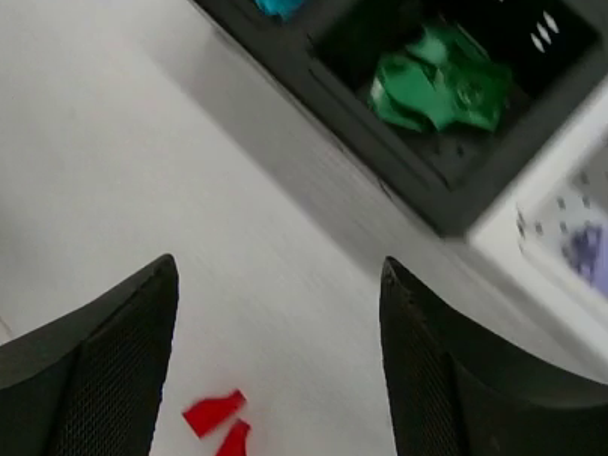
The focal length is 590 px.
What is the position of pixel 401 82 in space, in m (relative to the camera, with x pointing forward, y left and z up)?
(0.282, -0.047, 0.070)

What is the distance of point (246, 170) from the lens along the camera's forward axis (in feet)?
1.185

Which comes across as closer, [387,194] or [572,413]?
[572,413]

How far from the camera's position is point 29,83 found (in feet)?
1.279

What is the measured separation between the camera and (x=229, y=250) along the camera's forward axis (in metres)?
0.363

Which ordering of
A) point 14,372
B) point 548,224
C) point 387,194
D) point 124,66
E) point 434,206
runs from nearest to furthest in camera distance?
1. point 14,372
2. point 434,206
3. point 548,224
4. point 387,194
5. point 124,66

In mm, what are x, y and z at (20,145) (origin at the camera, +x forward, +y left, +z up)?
(390, 190, 56)

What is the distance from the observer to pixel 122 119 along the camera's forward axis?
37.7 cm

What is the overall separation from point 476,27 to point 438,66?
0.028 m

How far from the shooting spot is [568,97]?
205mm

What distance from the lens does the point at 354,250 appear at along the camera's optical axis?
0.349 meters

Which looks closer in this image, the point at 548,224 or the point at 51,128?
the point at 548,224

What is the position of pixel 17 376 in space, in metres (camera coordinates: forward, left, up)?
(0.076, 0.037, -0.019)

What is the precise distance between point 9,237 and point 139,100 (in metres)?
0.127

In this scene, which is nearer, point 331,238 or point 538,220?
point 538,220

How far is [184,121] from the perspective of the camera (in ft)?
1.211

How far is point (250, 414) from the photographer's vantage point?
14.14 inches

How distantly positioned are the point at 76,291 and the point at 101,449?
0.308 m

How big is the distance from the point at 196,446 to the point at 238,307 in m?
0.089

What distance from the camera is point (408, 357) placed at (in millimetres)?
107

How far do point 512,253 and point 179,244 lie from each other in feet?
0.723

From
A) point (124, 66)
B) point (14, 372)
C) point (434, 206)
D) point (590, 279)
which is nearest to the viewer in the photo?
point (14, 372)

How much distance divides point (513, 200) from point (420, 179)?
0.033 metres
